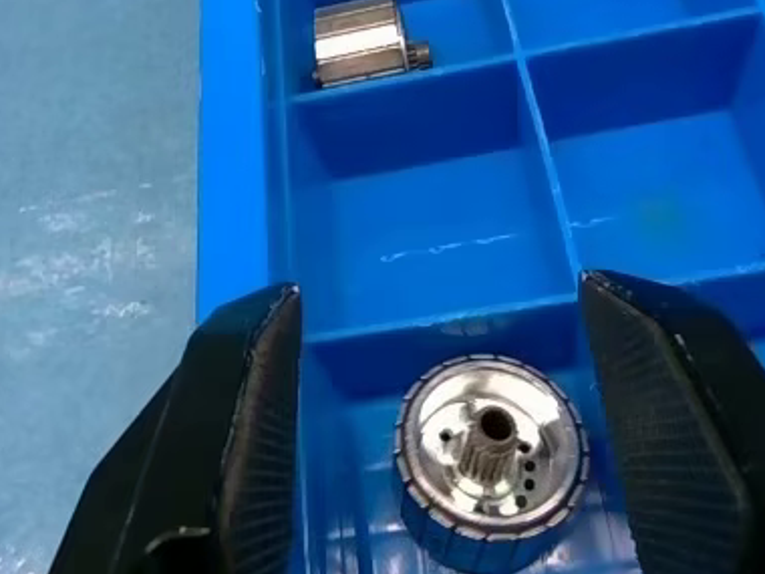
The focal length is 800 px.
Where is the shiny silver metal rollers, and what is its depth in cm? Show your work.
Pixel: (492, 448)
Edges: (397, 465), (586, 465)
Size in pixels = 586 − 397 = 189 px
Physical size ≈ 3.3 cm
Depth = focal length × physical size ÷ size in pixels = 800 × 3.3 ÷ 189 = 14.0 cm
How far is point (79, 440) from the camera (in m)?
0.18
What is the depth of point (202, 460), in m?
0.07
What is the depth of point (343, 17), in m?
0.18
